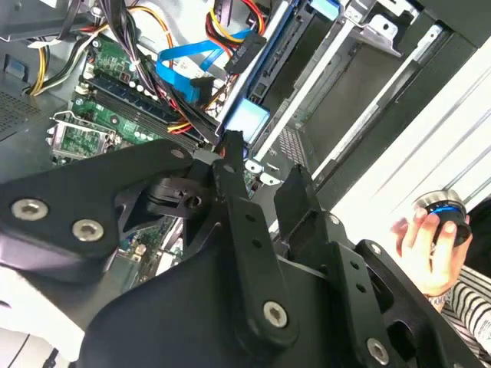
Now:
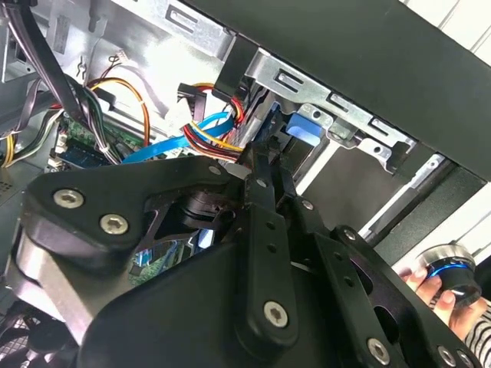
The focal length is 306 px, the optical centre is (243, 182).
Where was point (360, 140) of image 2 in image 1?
[371, 18]
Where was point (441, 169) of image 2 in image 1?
[439, 40]
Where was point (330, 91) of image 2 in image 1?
out of view
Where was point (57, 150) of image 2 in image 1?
[85, 76]
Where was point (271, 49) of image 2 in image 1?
out of view
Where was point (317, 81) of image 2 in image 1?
out of view
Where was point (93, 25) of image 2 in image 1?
out of view
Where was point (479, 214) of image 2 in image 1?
[470, 159]
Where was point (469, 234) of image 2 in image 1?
[461, 181]
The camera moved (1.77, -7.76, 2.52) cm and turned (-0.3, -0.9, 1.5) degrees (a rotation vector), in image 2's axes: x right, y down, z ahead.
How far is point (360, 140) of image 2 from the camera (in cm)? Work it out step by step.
In image 1: (371, 18)
Lens distortion: small
Without the rotation = (371, 18) rotated by (0.3, 0.9, -1.5) degrees = (373, 11)
Shift in y = 11 - 140 = -129 px
Pixels from centre = 11 - 182 = -171 px
Depth = (focal length * move down - pixels from centre * move ahead) / shift = (306 * (-7.76) - (-171) * 2.52) / (-129) = (-2374.56 - (-430.92)) / (-129) = -1943.64 / (-129) = 15.1 cm
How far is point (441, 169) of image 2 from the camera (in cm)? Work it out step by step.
In image 1: (439, 40)
Lens distortion: small
Without the rotation = (439, 40) rotated by (0.3, 0.9, -1.5) degrees = (442, 31)
Shift in y = 31 - 169 = -138 px
Pixels from centre = 31 - 182 = -151 px
Depth = (focal length * move down - pixels from centre * move ahead) / shift = (306 * (-7.76) - (-151) * 2.52) / (-138) = (-2374.56 - (-380.52)) / (-138) = -1994.04 / (-138) = 14.4 cm
